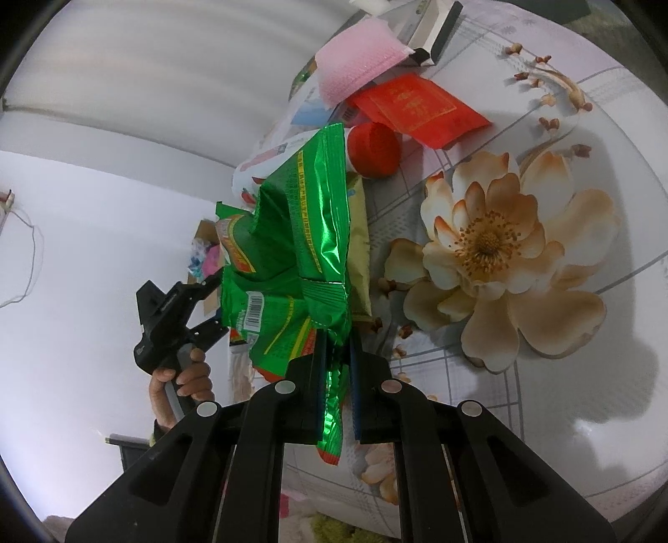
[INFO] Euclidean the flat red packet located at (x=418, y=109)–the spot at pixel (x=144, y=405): 1725mm
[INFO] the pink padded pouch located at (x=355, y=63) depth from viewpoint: 185mm
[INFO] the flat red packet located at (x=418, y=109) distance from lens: 163mm
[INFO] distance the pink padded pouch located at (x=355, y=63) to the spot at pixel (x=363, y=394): 267mm
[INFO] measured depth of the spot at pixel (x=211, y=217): 1215mm
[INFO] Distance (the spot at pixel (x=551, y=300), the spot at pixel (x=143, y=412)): 1741mm
